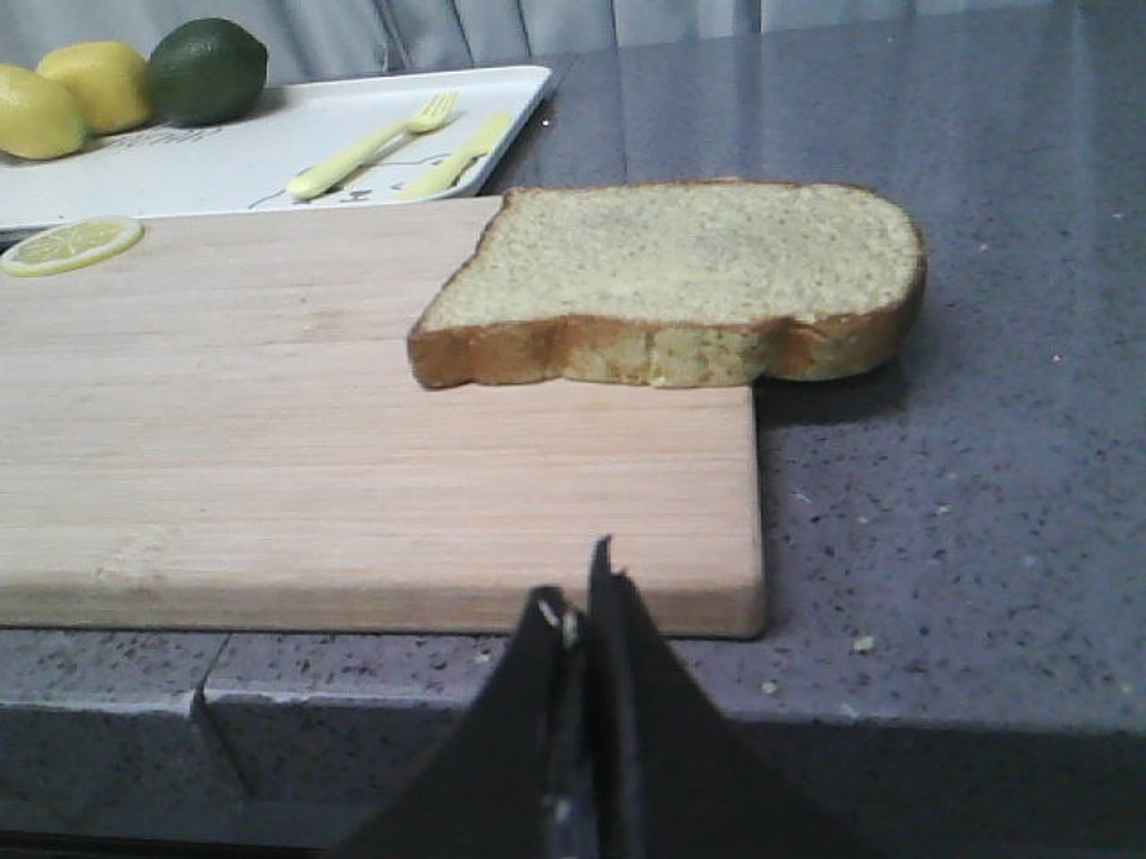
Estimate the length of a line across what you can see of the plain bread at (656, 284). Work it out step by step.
True size ≈ 14.0 cm
Endpoints: (442, 286), (922, 283)
Size in pixels = √((922 − 442)² + (286 − 283)²) = 480 px
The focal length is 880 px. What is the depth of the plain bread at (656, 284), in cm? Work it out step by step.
Depth = focal length × true size / size in pixels = 880 × 14.0 / 480 = 25.7 cm
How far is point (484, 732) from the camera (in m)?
0.079
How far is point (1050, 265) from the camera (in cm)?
30.8
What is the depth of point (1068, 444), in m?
0.226
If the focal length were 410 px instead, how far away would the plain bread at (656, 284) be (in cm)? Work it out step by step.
Depth = focal length × true size / size in pixels = 410 × 14.0 / 480 = 12.0 cm
